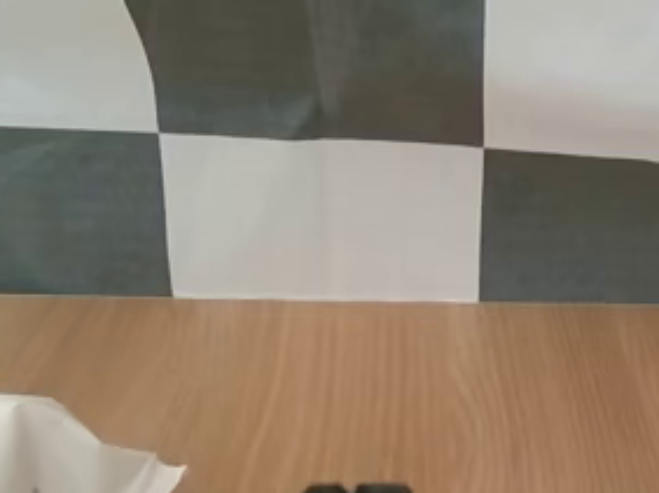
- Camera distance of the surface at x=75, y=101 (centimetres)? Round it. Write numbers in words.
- Forty-four centimetres
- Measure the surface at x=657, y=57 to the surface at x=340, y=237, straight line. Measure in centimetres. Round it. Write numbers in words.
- Seventeen centimetres
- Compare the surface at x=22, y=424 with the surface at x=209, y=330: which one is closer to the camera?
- The surface at x=22, y=424
